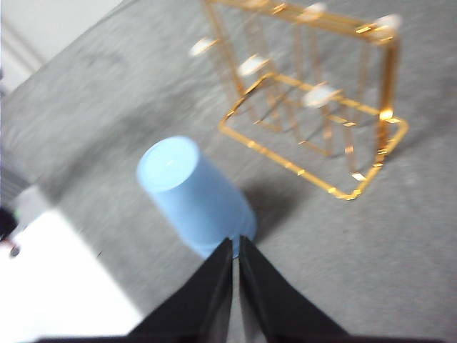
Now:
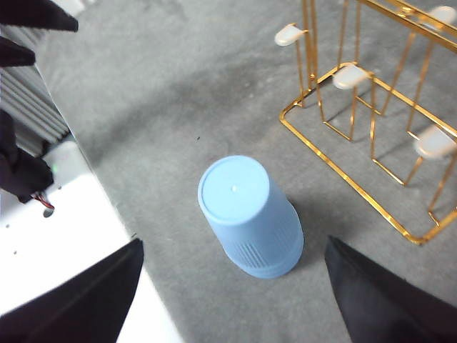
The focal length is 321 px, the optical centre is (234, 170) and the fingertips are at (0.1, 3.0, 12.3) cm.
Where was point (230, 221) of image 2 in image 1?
[167, 187]
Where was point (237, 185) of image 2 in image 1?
[171, 159]
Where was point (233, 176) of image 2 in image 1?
[168, 154]
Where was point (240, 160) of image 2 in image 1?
[173, 141]
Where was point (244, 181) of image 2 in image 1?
[177, 155]
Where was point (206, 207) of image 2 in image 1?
[148, 183]
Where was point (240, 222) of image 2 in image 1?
[176, 185]
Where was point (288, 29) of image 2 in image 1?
[202, 42]
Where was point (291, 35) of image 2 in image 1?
[204, 45]
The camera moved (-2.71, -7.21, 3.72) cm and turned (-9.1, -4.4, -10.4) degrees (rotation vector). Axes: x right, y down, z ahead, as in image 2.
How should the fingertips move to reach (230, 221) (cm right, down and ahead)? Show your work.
In image 1: (167, 187)
Lens distortion: small
Without the rotation = (167, 187) rotated by (9.1, 4.4, 10.4) degrees = (195, 126)
Disparity in y = 126 − 221 = -95 px
Pixels from centre = 126 − 170 = -44 px
Depth = (focal length × move down − pixels from centre × move ahead) / disparity = (321 × (-7.21) − (-44) × 3.72) / (-95) = (-2314.41 − (-163.68)) / (-95) = -2150.73 / (-95) = 22.6 cm
Right of the camera = (x − centre x) × depth / focal length = (230 − 234) × 22.6 / 321 = -0.3 cm
Down from the camera = (y − centre y) × depth / focal length = (221 − 170) × 22.6 / 321 = 3.6 cm
From the fingertips = (right, down, depth) − fingertips = (-0.3, 3.6, 22.6) − (0.1, 3.0, 12.3) = (-0.4, 0.6, 10.3) cm
Would the fingertips close on that exact spot? no
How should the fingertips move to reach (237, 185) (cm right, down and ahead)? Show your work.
In image 1: (171, 159)
Lens distortion: small
Without the rotation = (171, 159) rotated by (9.1, 4.4, 10.4) degrees = (203, 99)
Disparity in y = 99 − 185 = -86 px
Pixels from centre = 99 − 170 = -71 px
Depth = (focal length × move down − pixels from centre × move ahead) / disparity = (321 × (-7.21) − (-71) × 3.72) / (-86) = (-2314.41 − (-264.12)) / (-86) = -2050.29 / (-86) = 23.8 cm
Right of the camera = (x − centre x) × depth / focal length = (237 − 234) × 23.8 / 321 = 0.2 cm
Down from the camera = (y − centre y) × depth / focal length = (185 − 170) × 23.8 / 321 = 1.1 cm
From the fingertips = (right, down, depth) − fingertips = (0.2, 1.1, 23.8) − (0.1, 3.0, 12.3) = (0.1, -1.9, 11.5) cm
Would the fingertips close on that exact spot? no
